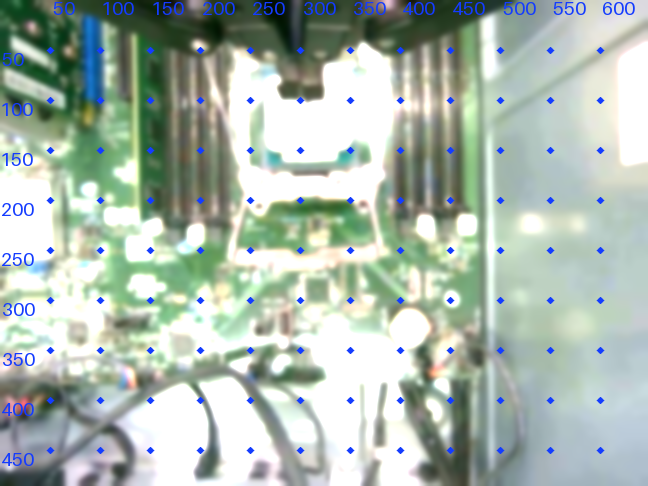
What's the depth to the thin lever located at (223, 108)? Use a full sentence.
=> The thin lever located at (223, 108) lies at roughly 214 mm from the camera.
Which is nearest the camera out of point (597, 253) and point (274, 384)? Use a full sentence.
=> Comparing point (597, 253) with point (274, 384), the nearer to the camera is point (597, 253).
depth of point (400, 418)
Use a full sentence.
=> From where the picture was taken, point (400, 418) is about 235 mm away.
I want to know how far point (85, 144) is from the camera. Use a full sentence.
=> Along the camera's viewing axis, point (85, 144) is 218 mm out.
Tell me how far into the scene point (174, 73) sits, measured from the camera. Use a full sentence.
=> Point (174, 73) appears at a camera distance of 214 mm.
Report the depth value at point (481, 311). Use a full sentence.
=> In this image, the depth of point (481, 311) is roughly 217 mm.
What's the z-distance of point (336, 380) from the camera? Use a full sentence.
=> The estimated depth of point (336, 380) from the camera is 219 mm.
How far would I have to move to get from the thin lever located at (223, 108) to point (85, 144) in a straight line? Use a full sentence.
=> Point (85, 144) lies at a distance from the thin lever located at (223, 108) of about 79 mm.
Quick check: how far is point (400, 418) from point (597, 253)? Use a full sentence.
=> The distance separating point (400, 418) and point (597, 253) is roughly 156 mm.
